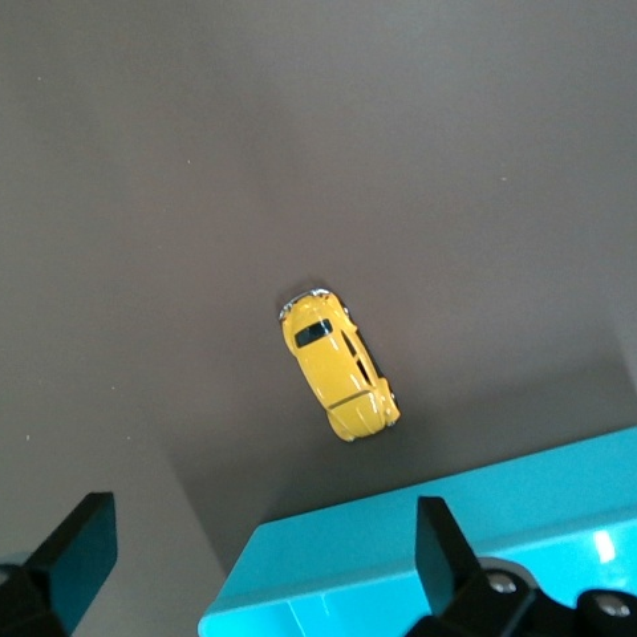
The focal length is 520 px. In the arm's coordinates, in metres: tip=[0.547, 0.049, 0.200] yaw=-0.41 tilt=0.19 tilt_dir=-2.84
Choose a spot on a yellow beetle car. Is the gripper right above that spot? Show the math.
Yellow beetle car: pixel (323, 339)
Going straight down, the gripper lands at: (323, 349)
Offset right in the image ~ -0.001 m
Offset up in the image ~ 0.007 m
Image right, in the arm's axes = (cos(yaw), sin(yaw)) = (cos(-0.41), sin(-0.41)) = (0.917, -0.399)
Image up, in the arm's axes = (-sin(yaw), cos(yaw)) = (0.399, 0.917)
Move = offset right * image right + offset up * image up = -0.001 * (0.917, -0.399) + 0.007 * (0.399, 0.917) = (0.002, 0.007) m
New position = tip + move = (0.547, 0.049) + (0.002, 0.007) = (0.549, 0.056) m
Distance to move = sqrt(0.002**2 + 0.007**2) = 0.007 m
Lined up (within 0.02 m)? 0.007 < 0.02, so yes
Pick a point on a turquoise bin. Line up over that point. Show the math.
Turquoise bin: pixel (621, 511)
Going straight down, the gripper lands at: (323, 349)
Offset right in the image ~ 0.162 m
Offset up in the image ~ -0.065 m
Image right, in the arm's axes = (cos(yaw), sin(yaw)) = (cos(-0.41), sin(-0.41)) = (0.917, -0.399)
Image up, in the arm's axes = (-sin(yaw), cos(yaw)) = (0.399, 0.917)
Move = offset right * image right + offset up * image up = 0.162 * (0.917, -0.399) + (-0.065) * (0.399, 0.917) = (0.123, -0.124) m
New position = tip + move = (0.547, 0.049) + (0.123, -0.124) = (0.670, -0.075) m
Distance to move = sqrt(0.123**2 + (-0.124)**2) = 0.175 m
Already lined up (within 0.02 m)? 0.175 >= 0.02, so no
